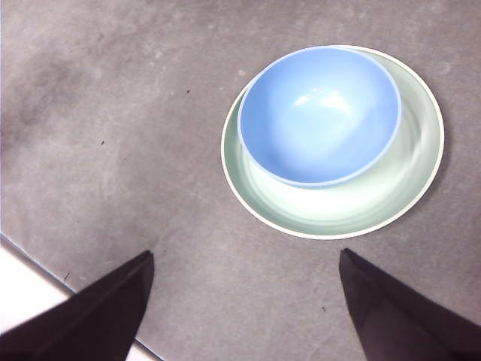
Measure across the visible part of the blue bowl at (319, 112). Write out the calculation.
Actual size ~ 13.4 cm
Edges: (261, 166), (378, 64)
Size in pixels = sqrt((378 - 261)**2 + (166 - 64)**2) = 155 px
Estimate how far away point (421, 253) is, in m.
0.283
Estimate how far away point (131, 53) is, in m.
0.466
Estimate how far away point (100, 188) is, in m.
0.395
